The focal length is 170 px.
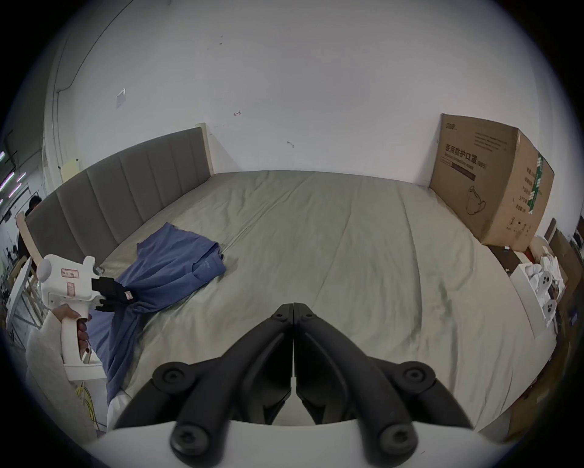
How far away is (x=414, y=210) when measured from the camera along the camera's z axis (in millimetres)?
596

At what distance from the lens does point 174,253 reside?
1.431 feet

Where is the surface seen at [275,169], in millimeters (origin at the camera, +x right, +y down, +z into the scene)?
(-103, -414, 1054)

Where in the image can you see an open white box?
[533, 297]

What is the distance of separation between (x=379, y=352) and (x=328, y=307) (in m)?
0.129

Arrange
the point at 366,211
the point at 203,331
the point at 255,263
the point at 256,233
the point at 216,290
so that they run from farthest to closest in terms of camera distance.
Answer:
the point at 366,211
the point at 256,233
the point at 255,263
the point at 216,290
the point at 203,331

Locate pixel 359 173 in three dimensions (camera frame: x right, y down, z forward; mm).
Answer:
(410, -371, 960)

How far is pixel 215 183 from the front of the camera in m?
0.932

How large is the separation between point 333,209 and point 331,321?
16.22 inches

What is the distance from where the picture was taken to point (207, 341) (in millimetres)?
246

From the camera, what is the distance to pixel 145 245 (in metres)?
0.472

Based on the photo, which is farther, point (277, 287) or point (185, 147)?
point (185, 147)

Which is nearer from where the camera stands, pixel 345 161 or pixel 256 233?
pixel 256 233

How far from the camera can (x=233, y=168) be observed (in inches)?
43.15

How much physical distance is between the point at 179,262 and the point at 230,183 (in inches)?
23.99

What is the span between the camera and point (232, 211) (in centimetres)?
61.9

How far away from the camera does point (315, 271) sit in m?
0.381

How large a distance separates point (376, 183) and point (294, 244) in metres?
0.649
